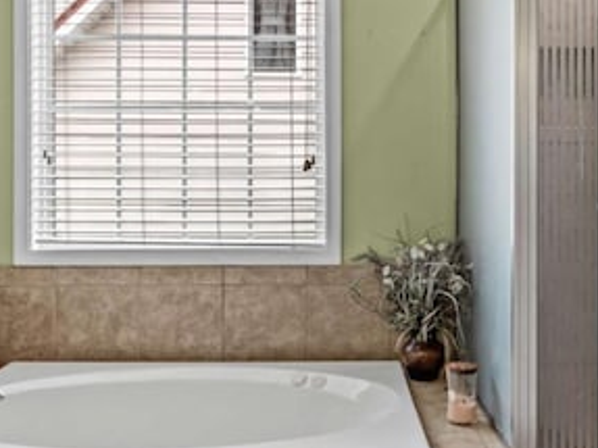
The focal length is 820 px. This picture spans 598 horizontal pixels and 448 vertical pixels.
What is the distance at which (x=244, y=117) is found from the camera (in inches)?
127

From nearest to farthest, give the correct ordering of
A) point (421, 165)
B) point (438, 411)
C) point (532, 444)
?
point (532, 444)
point (438, 411)
point (421, 165)

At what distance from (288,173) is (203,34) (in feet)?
2.09

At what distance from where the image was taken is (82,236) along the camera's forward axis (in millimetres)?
3280

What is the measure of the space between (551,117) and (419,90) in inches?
43.8

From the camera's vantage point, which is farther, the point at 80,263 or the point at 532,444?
the point at 80,263

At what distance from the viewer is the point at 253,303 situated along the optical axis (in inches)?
126

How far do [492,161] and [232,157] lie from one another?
1177 millimetres

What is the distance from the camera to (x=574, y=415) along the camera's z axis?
82.8 inches

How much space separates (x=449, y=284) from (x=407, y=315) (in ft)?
0.65

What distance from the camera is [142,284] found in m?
3.23

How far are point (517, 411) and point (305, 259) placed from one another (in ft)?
4.14

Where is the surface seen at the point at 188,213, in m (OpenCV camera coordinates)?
(-0.43, -0.04, 3.25)

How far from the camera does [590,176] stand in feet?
6.83

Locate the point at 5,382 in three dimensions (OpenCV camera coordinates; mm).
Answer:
(-1011, 549, 2923)

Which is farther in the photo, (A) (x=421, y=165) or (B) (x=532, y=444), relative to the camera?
(A) (x=421, y=165)

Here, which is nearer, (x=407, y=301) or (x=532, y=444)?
(x=532, y=444)

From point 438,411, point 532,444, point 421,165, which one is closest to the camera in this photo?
point 532,444

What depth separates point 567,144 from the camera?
2088 millimetres

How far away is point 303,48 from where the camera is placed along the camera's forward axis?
3215mm

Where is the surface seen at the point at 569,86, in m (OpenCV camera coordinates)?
(0.70, -0.36, 2.08)

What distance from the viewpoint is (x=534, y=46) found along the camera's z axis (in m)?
2.08

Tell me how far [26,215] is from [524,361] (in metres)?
2.05
